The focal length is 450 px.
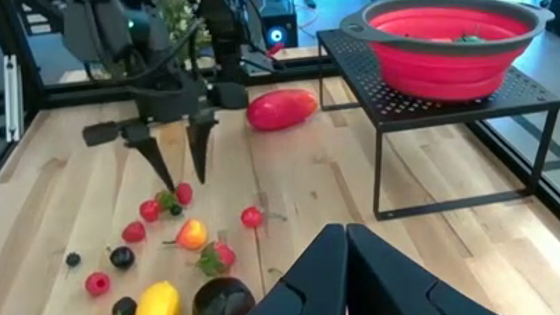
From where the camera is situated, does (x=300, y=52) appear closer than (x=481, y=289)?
No

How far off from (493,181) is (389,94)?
0.20 m

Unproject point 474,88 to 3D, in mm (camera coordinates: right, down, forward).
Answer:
(204, -73, 466)

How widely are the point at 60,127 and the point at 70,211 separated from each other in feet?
0.87

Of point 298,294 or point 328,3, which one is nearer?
point 298,294

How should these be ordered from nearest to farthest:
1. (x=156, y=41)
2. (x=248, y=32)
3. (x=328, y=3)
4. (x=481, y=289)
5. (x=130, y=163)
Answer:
(x=481, y=289) → (x=156, y=41) → (x=130, y=163) → (x=248, y=32) → (x=328, y=3)

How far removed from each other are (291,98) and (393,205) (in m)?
0.26

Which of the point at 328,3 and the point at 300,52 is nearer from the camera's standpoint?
the point at 300,52

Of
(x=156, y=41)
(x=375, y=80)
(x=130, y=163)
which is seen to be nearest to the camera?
(x=156, y=41)

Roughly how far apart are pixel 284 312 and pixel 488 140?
671 millimetres

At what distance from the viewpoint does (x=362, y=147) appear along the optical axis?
68.3cm

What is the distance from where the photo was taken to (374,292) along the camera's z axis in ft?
0.25

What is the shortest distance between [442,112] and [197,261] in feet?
1.03

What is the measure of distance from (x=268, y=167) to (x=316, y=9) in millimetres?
3194

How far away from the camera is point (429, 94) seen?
1.577ft

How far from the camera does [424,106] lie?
0.49m

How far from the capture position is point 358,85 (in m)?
0.54

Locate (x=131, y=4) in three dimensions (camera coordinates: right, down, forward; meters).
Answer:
(-0.149, -0.154, 0.473)

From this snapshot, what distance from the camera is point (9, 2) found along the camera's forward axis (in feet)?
2.52

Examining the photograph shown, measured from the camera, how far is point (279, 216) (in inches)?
22.03

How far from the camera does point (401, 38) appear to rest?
0.44 m

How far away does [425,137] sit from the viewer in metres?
0.70

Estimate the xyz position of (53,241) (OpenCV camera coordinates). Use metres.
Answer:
(-0.268, 0.101, 0.551)
